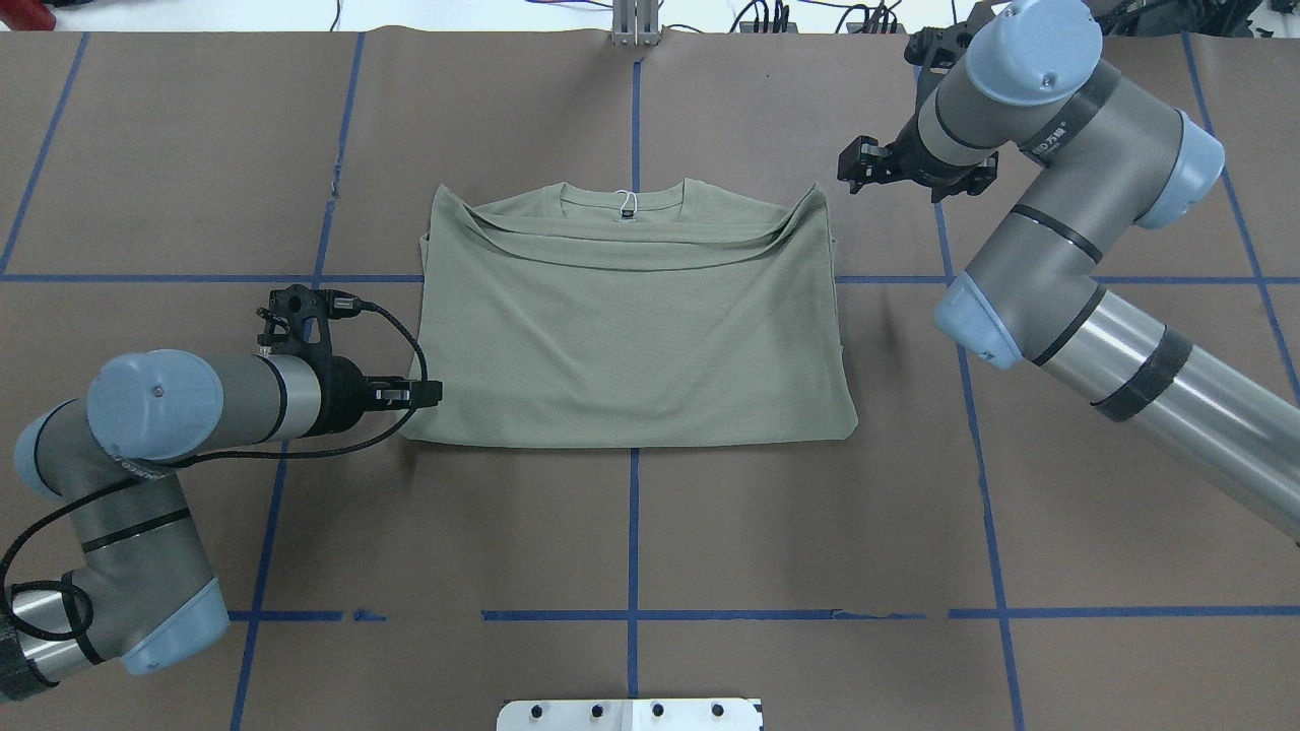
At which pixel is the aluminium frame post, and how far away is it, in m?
(635, 22), 0.991 m
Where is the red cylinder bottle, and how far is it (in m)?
(19, 15), 1.122 m
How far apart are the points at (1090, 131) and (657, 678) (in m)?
0.622
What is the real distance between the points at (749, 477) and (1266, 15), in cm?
122.3
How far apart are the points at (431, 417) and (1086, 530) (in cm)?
74.7
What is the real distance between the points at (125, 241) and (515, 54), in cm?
56.8
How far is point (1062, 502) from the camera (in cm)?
80.4
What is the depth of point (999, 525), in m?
0.793
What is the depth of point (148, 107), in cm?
98.2
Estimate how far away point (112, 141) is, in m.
0.971
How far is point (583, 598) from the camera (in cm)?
76.3
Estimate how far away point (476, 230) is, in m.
0.910
